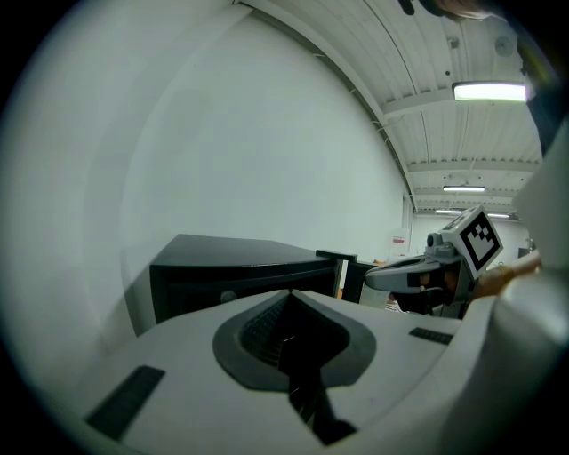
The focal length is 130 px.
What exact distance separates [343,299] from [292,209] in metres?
0.478

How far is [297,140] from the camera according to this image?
66.3cm

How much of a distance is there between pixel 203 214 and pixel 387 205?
229.4cm

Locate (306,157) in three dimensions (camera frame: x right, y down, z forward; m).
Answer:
(0.112, -0.386, 0.711)

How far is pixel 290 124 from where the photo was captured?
24.61 inches

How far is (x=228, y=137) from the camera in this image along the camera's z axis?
447 mm

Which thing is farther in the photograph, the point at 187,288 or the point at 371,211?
the point at 371,211

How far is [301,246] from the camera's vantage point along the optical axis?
73.2 cm

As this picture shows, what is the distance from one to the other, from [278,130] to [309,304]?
73.4cm

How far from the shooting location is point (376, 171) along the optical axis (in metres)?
1.454

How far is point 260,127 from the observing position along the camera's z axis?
52.6 centimetres

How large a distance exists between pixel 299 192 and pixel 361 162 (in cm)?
95.6

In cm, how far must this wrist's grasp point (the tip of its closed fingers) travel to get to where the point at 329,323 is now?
5.1

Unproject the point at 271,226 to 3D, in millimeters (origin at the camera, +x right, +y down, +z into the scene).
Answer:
(-68, 3, 606)

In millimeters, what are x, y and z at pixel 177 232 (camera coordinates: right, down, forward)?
(-362, 23, 374)

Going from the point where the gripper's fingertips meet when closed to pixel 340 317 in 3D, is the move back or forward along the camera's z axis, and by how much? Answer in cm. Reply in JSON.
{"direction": "back", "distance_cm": 4.8}

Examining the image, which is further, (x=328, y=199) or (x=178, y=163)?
(x=328, y=199)

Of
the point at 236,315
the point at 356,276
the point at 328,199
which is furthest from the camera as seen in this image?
the point at 328,199

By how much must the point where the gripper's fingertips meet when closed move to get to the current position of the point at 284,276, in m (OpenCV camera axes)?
(-0.011, 0.034, 0.109)

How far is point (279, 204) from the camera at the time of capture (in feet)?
2.047

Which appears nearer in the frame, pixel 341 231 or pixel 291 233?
pixel 291 233

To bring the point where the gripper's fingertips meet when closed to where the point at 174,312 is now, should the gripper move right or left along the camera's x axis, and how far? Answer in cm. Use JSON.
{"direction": "left", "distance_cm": 14.0}

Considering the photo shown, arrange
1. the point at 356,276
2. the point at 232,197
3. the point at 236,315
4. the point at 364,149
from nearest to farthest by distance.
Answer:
the point at 236,315 → the point at 356,276 → the point at 232,197 → the point at 364,149

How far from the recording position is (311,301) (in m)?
0.082

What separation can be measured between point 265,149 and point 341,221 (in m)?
0.735

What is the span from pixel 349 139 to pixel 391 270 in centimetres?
128.6

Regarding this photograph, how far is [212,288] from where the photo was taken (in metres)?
0.146
